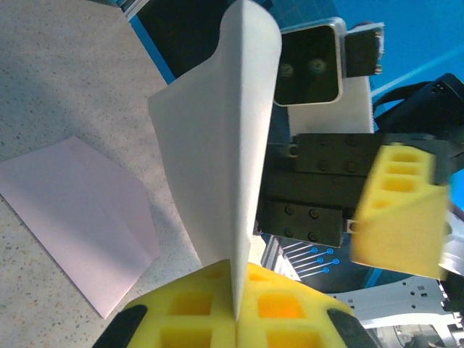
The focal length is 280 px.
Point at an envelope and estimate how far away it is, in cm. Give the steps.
Pixel: (80, 218)
Endpoints: (39, 149), (141, 274)
Span in pixels = √((141 - 39)² + (274 - 149)²) = 161 px
Actual span ≈ 21.9 cm
Depth = focal length × actual span / span in pixels = 280 × 21.9 / 161 = 38.1 cm
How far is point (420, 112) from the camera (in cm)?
19.8
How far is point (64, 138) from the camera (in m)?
0.40
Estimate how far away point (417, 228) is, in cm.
9.2
